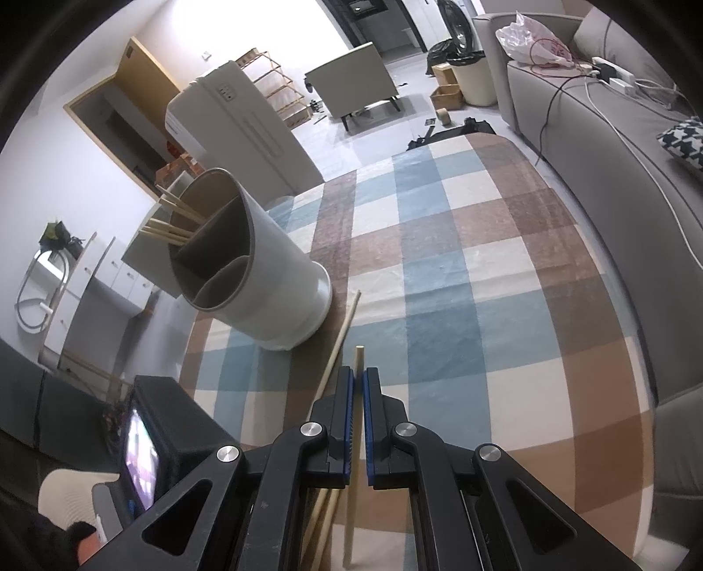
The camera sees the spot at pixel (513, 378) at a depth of 7 inches.
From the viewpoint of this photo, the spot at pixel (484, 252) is 9 inches away.
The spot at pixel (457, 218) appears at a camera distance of 11 inches.
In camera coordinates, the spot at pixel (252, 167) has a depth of 33 inches.
